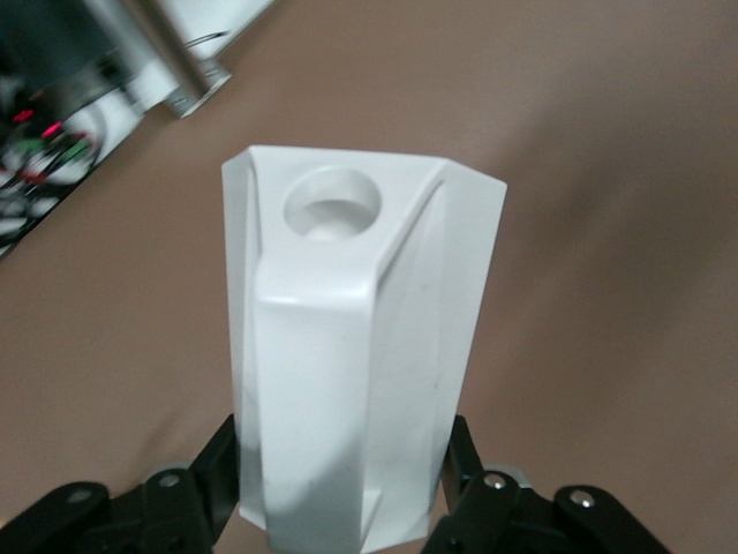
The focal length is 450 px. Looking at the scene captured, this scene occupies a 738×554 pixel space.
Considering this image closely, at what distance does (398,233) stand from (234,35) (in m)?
0.64

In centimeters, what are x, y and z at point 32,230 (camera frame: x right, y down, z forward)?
(-43.7, -6.7, 56.9)

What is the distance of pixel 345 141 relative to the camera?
1.938ft

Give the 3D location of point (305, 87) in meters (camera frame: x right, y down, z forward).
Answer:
(-0.091, -0.262, 0.599)

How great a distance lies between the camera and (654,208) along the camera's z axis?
58.3cm

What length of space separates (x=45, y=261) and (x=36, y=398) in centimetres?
17.1

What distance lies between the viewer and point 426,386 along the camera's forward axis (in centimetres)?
11.7

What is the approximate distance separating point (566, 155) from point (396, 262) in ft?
1.91

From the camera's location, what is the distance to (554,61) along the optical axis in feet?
2.00

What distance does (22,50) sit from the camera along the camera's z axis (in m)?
0.48

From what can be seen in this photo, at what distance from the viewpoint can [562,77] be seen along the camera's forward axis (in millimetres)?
606

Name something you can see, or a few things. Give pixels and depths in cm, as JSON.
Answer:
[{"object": "cup", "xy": [347, 369], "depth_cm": 9.0}]

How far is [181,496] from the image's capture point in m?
0.11

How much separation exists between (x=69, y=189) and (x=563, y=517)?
66.2 centimetres

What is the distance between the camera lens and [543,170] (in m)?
0.59

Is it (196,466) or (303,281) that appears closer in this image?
(303,281)

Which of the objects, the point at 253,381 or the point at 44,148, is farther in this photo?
the point at 44,148

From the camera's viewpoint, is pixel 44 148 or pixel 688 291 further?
pixel 688 291
